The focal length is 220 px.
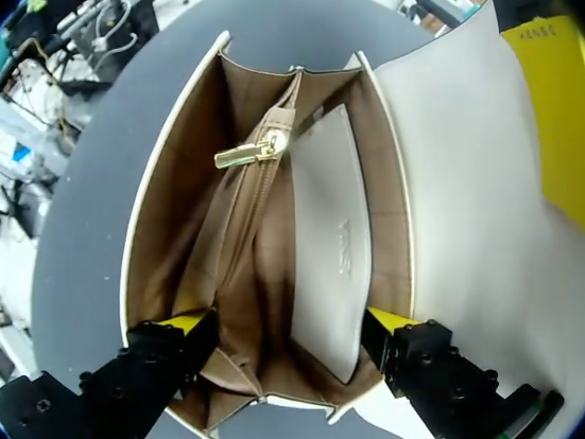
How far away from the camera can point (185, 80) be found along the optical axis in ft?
0.66

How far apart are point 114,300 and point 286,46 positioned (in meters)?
0.35

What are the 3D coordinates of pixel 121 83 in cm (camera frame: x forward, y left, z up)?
(18.5, 21.7, 17.8)

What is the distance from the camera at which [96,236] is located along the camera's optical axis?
0.16 m

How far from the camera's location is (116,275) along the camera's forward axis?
158 mm

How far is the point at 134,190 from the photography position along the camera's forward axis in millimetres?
174

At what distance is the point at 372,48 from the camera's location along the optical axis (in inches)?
10.47

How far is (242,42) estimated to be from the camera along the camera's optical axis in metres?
0.22

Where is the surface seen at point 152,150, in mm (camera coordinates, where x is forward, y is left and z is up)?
(183, 137, 70)

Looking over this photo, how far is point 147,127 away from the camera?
7.28 inches

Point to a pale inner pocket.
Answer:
(330, 240)

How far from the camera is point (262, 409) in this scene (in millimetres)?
163

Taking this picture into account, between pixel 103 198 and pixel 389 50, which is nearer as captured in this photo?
pixel 103 198

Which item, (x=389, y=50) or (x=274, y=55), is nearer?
(x=274, y=55)

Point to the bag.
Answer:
(160, 229)

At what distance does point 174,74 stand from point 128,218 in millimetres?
175

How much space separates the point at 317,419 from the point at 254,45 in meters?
0.45

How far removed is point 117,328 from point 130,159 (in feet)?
0.55

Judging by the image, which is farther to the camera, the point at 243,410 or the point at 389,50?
the point at 389,50
